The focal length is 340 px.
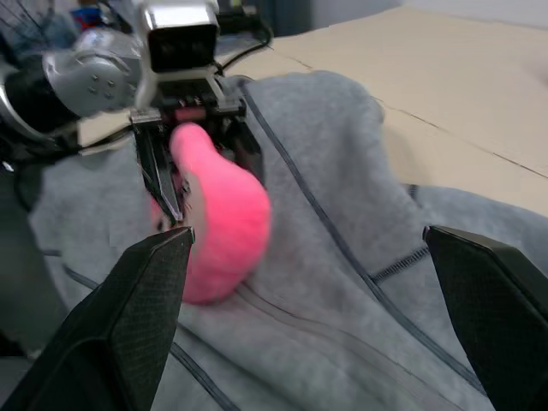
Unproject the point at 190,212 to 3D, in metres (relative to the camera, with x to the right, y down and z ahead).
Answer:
(-0.040, 0.004, 0.170)

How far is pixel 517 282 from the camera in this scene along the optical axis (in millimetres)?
64

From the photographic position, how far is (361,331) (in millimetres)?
170

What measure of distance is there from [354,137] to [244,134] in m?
0.089

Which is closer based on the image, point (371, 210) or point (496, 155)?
point (371, 210)

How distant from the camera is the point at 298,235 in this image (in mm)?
231

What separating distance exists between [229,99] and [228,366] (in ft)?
0.529

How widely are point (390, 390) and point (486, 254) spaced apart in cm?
10.3

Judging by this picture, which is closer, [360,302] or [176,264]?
[176,264]

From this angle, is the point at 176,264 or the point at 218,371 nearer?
the point at 176,264

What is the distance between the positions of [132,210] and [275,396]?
16.9 centimetres

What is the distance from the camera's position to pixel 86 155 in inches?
13.00

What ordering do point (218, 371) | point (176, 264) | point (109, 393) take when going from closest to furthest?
point (109, 393) → point (176, 264) → point (218, 371)

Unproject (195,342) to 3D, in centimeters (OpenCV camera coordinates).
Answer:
(-3.9, 7.3, 18.0)

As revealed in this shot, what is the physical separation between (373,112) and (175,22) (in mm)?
169

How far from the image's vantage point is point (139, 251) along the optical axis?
77mm

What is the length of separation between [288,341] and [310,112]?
198 mm

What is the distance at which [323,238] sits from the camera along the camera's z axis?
21.8cm

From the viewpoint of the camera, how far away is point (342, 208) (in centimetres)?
22.1

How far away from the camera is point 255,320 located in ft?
0.606

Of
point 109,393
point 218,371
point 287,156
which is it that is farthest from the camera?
point 287,156

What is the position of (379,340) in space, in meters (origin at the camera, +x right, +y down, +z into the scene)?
(0.053, 0.065, 0.162)

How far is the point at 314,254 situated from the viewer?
0.215 metres
